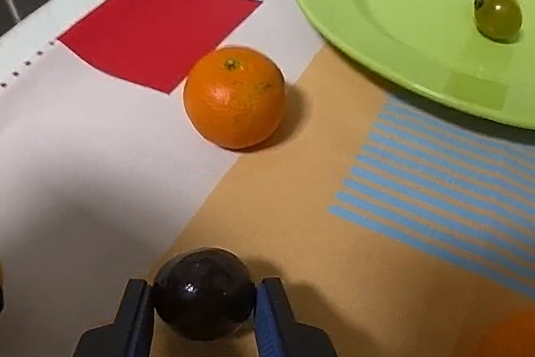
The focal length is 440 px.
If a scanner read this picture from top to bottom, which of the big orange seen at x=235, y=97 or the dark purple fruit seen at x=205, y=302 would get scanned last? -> The dark purple fruit
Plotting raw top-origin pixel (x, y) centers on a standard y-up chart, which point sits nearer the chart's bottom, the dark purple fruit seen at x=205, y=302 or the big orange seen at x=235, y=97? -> The big orange
